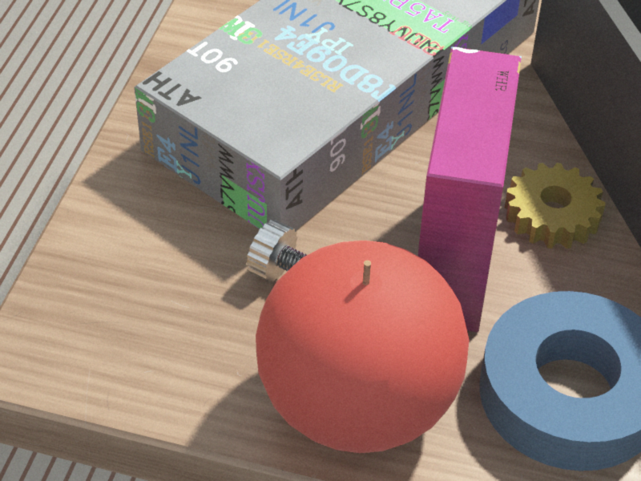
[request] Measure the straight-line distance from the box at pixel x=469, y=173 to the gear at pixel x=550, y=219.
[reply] roughly 99 mm
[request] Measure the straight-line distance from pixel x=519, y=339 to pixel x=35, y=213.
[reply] roughly 1286 mm
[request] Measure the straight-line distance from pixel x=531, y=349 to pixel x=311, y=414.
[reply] roughly 97 mm
